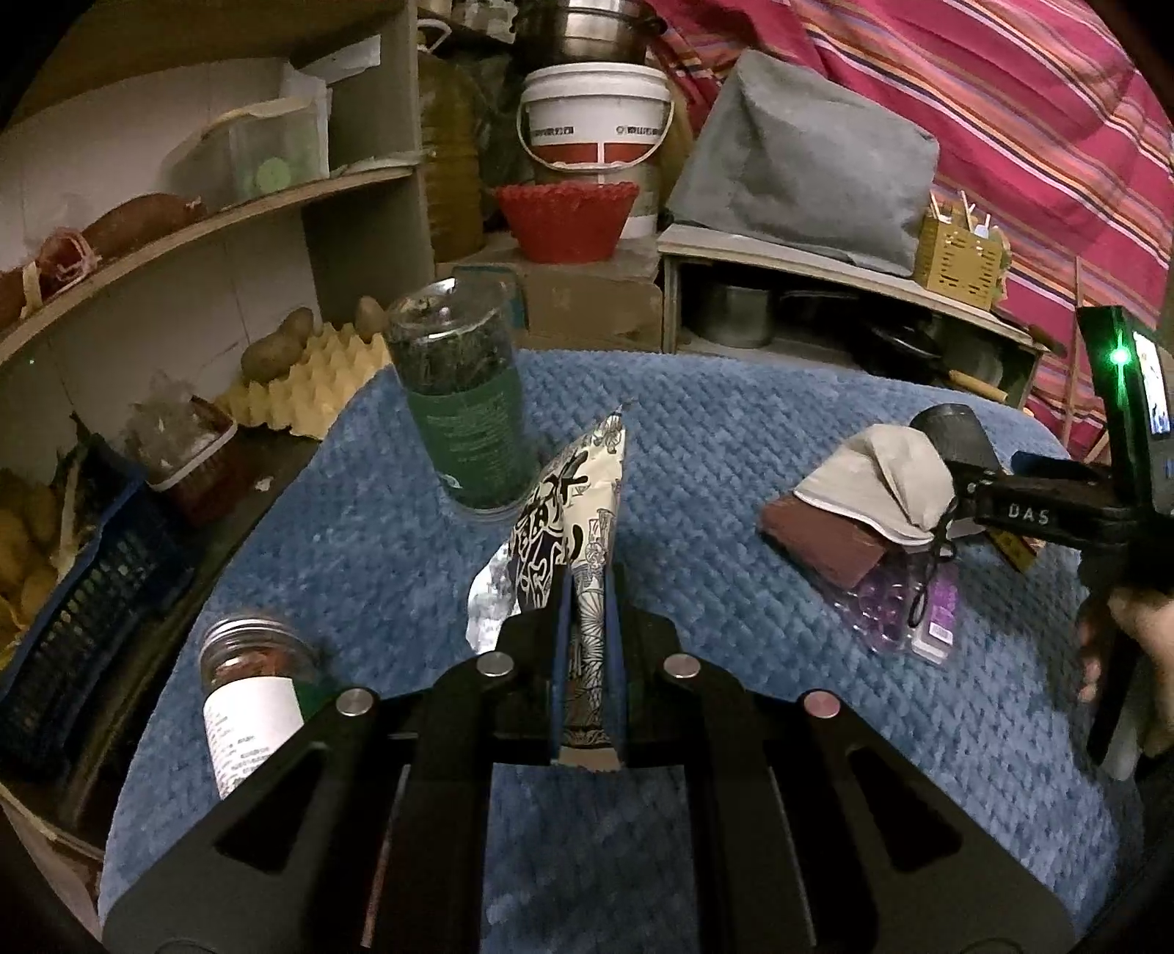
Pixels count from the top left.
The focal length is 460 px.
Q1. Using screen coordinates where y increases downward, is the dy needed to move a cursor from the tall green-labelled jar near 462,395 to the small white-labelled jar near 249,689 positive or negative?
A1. positive

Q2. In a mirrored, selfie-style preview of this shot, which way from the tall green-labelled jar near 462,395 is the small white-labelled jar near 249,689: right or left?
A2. right

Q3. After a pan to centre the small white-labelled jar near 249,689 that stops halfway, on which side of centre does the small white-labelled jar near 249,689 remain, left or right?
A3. left

